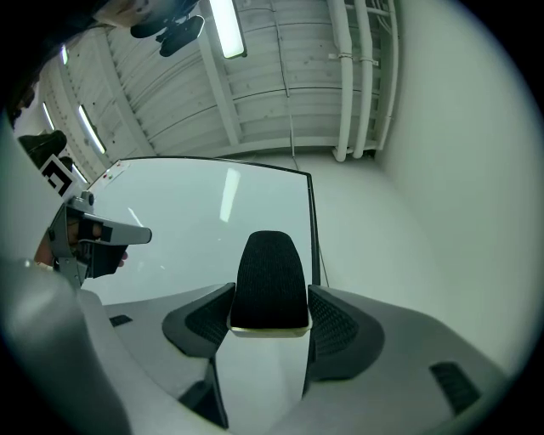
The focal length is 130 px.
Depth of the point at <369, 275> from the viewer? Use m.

0.518 m or so.

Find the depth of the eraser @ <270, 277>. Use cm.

It's 10.2 cm away.

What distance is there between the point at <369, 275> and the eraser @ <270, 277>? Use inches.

Estimated: 26.7 in.

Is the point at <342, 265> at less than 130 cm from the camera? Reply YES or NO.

YES

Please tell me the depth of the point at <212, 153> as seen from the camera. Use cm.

The camera is 148.8 cm from the point at <212, 153>.

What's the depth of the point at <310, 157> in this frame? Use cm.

I'd say 134.1 cm.

